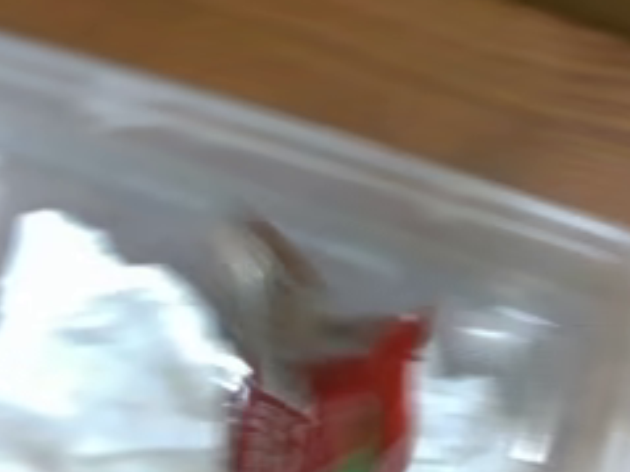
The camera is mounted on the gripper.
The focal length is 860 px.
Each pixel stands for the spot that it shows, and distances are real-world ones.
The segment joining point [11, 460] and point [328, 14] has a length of 23.4 cm.
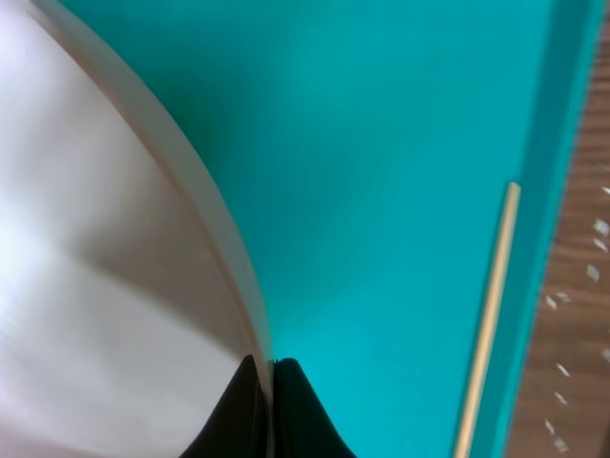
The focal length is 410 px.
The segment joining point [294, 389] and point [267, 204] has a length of 15.0 cm.
